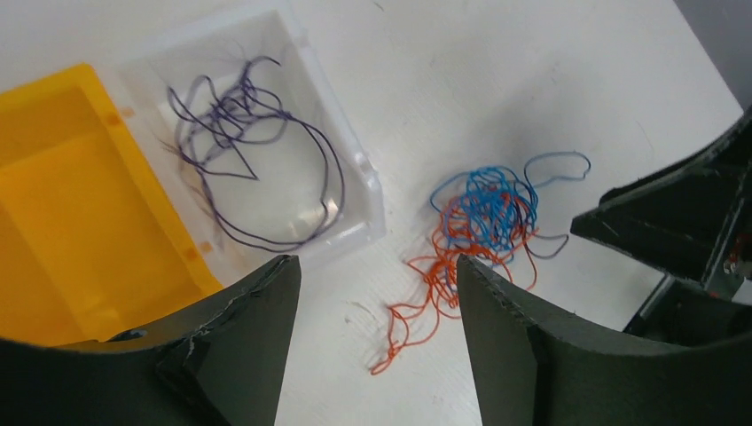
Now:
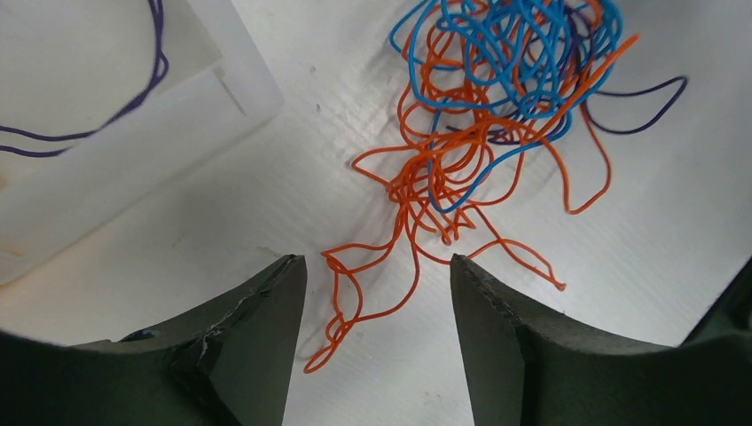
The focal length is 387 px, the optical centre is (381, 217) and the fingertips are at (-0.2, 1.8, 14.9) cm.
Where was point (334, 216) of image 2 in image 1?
[395, 288]
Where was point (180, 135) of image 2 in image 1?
[333, 245]
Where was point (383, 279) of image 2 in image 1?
[419, 324]
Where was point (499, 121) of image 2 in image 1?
[482, 249]
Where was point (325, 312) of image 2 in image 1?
[386, 340]
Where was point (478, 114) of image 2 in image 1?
[472, 244]
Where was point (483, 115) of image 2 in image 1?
[474, 245]
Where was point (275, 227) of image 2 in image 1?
[365, 292]
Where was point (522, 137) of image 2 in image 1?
[493, 259]
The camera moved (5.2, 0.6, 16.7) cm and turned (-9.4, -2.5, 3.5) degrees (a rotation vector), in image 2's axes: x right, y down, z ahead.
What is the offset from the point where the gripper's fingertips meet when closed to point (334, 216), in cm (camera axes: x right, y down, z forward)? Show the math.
In image 1: (395, 288)
Lens distortion: small
Corrected for the turn = (395, 288) rotated by (9.4, 2.5, -3.5) degrees = (414, 222)
Parallax in x = 414 - 334 = 80 px
Pixels from centre = 414 - 381 = 33 px
Depth = (focal length * move right - pixels from centre * move ahead) / parallax = (387 * 5.2 - 33 * 16.7) / 80 = (2012.4 - 551.1) / 80 = 1461.3 / 80 = 18.3 cm
Right of the camera = (x - centre x) * depth / focal length = (334 - 381) * 18.3 / 387 = -2.2 cm
Down from the camera = (y - centre y) * depth / focal length = (216 - 217) * 18.3 / 387 = 0.0 cm
Offset = (right, down, depth) - fingertips = (-2.2, 0.0, 18.3) - (-0.2, 1.8, 14.9) = (-2.0, -1.8, 3.4) cm
Between the fingers? no
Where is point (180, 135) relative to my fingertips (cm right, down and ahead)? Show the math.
In image 1: (333, 245)
Lens distortion: small
Corrected for the turn = (333, 245) rotated by (9.4, 2.5, -3.5) degrees = (350, 184)
Parallax in x = 350 - 180 = 170 px
Pixels from centre = 350 - 381 = -31 px
Depth = (focal length * move right - pixels from centre * move ahead) / parallax = (387 * 5.2 - (-31) * 16.7) / 170 = (2012.4 - (-517.7)) / 170 = 2530.1 / 170 = 14.9 cm
Right of the camera = (x - centre x) * depth / focal length = (180 - 381) * 14.9 / 387 = -7.7 cm
Down from the camera = (y - centre y) * depth / focal length = (135 - 217) * 14.9 / 387 = -3.2 cm
Offset = (right, down, depth) - fingertips = (-7.7, -3.2, 14.9) - (-0.2, 1.8, 14.9) = (-7.5, -5.0, 0.0) cm
Between the fingers? no
